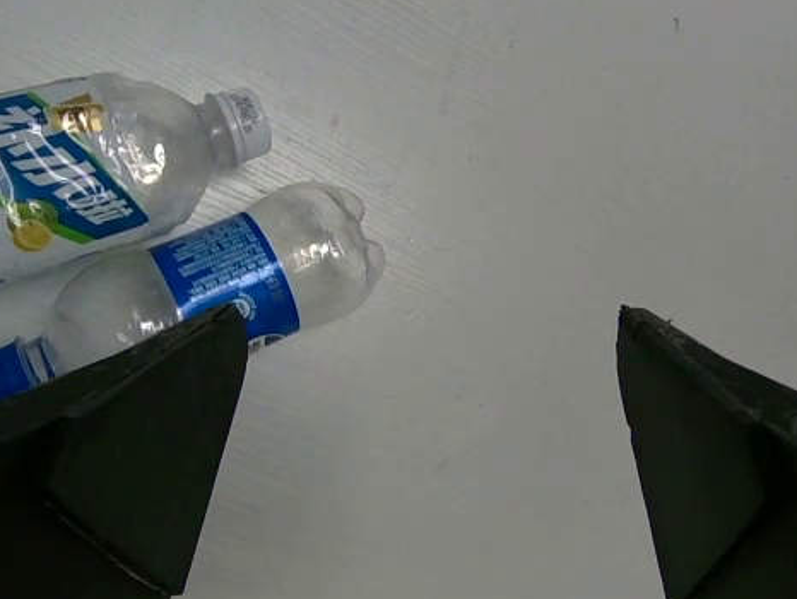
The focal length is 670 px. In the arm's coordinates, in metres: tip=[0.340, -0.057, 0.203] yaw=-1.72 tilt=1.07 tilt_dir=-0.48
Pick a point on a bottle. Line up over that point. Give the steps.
Bottle: pixel (48, 175)
Spot straight below the gripper: (266, 315)
Gap right in the picture ≈ -0.078 m
Gap up in the picture ≈ 0.046 m
Picture right, in the arm's axes = (cos(yaw), sin(yaw)) = (cos(-1.72), sin(-1.72)) = (-0.149, -0.989)
Picture up, in the arm's axes = (-sin(yaw), cos(yaw)) = (0.989, -0.149)
Move = gap right × picture right + gap up × picture up = -0.078 × (-0.149, -0.989) + 0.046 × (0.989, -0.149) = (0.057, 0.070) m
New position = tip + move = (0.340, -0.057) + (0.057, 0.070) = (0.397, 0.013) m
Length of the move = √(0.057² + 0.070²) = 0.090 m
Lined up to begin with (within 0.02 m)? 0.090 ≥ 0.02, so no
